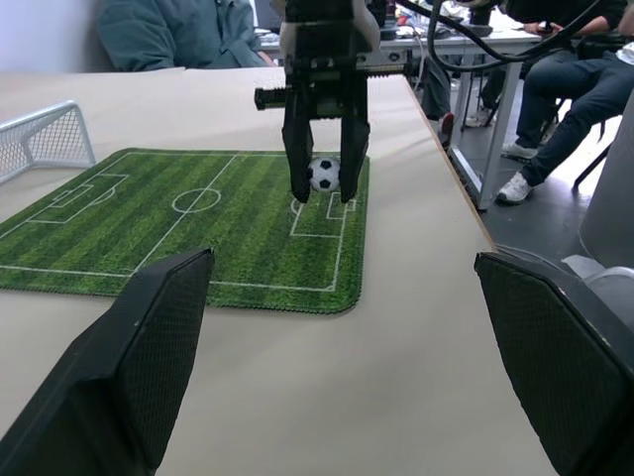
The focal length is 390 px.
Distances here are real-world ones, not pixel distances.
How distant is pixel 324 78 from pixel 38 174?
275 millimetres

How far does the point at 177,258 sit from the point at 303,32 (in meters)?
0.171

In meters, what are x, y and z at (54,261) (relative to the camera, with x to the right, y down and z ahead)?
(-0.148, 0.012, 0.220)

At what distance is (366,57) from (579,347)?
202 millimetres

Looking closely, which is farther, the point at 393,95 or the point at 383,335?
the point at 393,95

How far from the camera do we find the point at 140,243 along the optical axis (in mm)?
233

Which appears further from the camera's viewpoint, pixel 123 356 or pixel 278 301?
pixel 278 301

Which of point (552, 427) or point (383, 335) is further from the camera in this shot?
point (383, 335)

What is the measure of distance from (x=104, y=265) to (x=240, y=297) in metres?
0.085

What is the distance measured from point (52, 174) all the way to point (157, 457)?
1.149 ft

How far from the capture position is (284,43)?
226 mm

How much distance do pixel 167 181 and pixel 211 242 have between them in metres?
0.108

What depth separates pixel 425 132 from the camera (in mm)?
400

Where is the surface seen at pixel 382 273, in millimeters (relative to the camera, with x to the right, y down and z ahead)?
(35, 17, 205)

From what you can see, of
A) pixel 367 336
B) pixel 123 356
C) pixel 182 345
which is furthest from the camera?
pixel 367 336

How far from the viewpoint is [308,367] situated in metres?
0.155

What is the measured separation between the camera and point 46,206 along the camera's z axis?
0.922 ft

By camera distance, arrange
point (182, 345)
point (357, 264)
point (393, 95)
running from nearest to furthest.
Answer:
1. point (182, 345)
2. point (357, 264)
3. point (393, 95)

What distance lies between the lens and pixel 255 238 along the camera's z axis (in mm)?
234

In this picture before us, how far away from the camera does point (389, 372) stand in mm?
152

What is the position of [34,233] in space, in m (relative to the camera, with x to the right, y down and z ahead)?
(-0.180, -0.004, 0.247)

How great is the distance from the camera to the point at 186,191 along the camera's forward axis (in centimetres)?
29.3

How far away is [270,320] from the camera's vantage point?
6.99 inches
